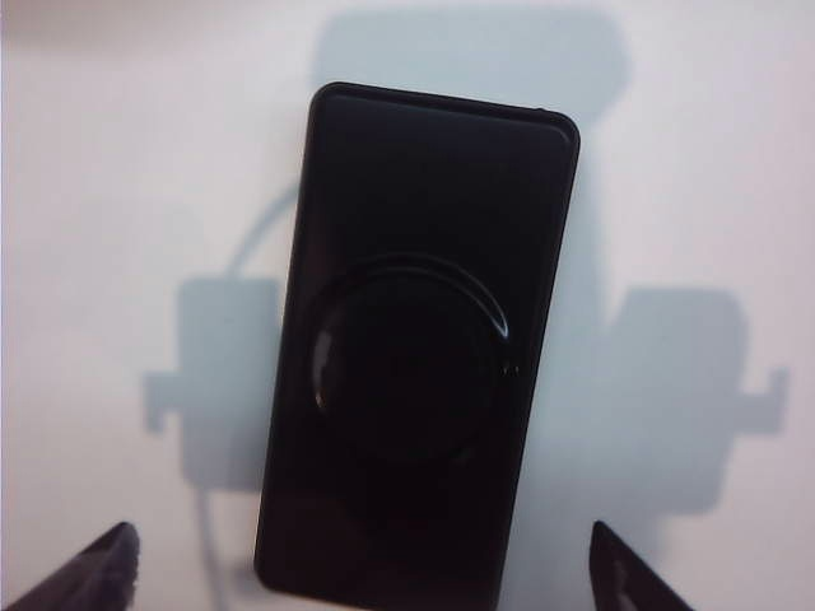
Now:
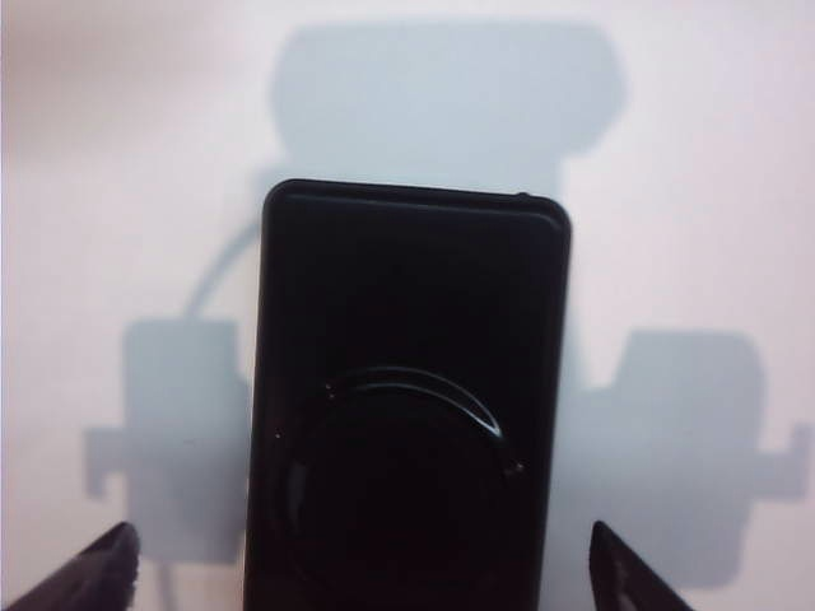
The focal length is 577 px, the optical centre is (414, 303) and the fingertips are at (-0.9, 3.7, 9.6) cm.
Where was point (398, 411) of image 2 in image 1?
[415, 294]
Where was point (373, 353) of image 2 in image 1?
[396, 241]
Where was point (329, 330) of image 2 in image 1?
[358, 219]
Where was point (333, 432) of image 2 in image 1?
[355, 308]
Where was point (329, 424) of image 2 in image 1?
[353, 302]
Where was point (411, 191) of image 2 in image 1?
[441, 99]
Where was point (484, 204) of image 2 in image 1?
[505, 114]
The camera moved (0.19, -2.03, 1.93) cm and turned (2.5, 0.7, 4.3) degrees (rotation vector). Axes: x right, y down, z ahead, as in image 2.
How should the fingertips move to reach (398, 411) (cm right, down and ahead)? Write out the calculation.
Match in image 1: (415, 294)
Lens distortion: small
Without the rotation = (415, 294) rotated by (-2.5, -0.7, -4.3) degrees = (408, 319)
Parallax in y = 319 - 411 = -92 px
Pixels from centre = 319 - 303 = 16 px
Depth = (focal length × move down - pixels from centre × move ahead) / parallax = (577 × (-2.03) - 16 × 1.93) / (-92) = (-1171.31 - 30.88) / (-92) = -1202.19 / (-92) = 13.1 cm
Right of the camera = (x - centre x) × depth / focal length = (398 - 414) × 13.1 / 577 = -0.4 cm
Down from the camera = (y - centre y) × depth / focal length = (411 - 303) × 13.1 / 577 = 2.5 cm
Offset = (right, down, depth) - fingertips = (-0.4, 2.5, 13.1) - (-0.9, 3.7, 9.6) = (0.5, -1.2, 3.5) cm
Is that point where the fingertips would close? no
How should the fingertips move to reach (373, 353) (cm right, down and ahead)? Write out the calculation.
Match in image 1: (396, 241)
Lens distortion: small
Without the rotation = (396, 241) rotated by (-2.5, -0.7, -4.3) degrees = (385, 268)
Parallax in y = 268 - 353 = -85 px
Pixels from centre = 268 - 303 = -35 px
Depth = (focal length × move down - pixels from centre × move ahead) / parallax = (577 × (-2.03) - (-35) × 1.93) / (-85) = (-1171.31 - (-67.55)) / (-85) = -1103.76 / (-85) = 13.0 cm
Right of the camera = (x - centre x) × depth / focal length = (373 - 414) × 13.0 / 577 = -0.9 cm
Down from the camera = (y - centre y) × depth / focal length = (353 - 303) × 13.0 / 577 = 1.1 cm
Offset = (right, down, depth) - fingertips = (-0.9, 1.1, 13.0) - (-0.9, 3.7, 9.6) = (0.0, -2.6, 3.4) cm
Is that point where the fingertips would close? no
